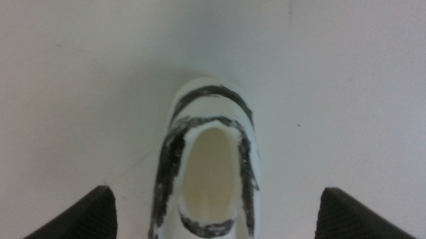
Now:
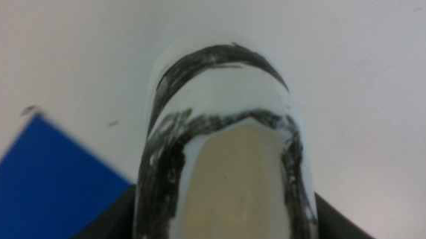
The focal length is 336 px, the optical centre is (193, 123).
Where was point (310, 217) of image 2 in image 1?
on the gripper
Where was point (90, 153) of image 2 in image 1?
out of view
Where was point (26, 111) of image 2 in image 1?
out of view
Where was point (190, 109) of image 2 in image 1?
moved
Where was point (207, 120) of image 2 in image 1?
moved
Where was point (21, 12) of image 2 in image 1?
out of view
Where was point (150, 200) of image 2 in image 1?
on the gripper
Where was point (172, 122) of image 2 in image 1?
moved
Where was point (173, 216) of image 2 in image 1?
moved
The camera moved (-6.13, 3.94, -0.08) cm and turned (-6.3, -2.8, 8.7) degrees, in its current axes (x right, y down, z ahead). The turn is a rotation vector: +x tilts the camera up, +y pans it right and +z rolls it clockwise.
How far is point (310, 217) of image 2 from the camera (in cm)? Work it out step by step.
In image 1: it moves with the camera, so can't triangulate
Estimated depth ≈ 9.6 cm
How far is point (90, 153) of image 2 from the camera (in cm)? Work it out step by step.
In image 1: out of view, so can't triangulate
Estimated depth ≈ 21.4 cm
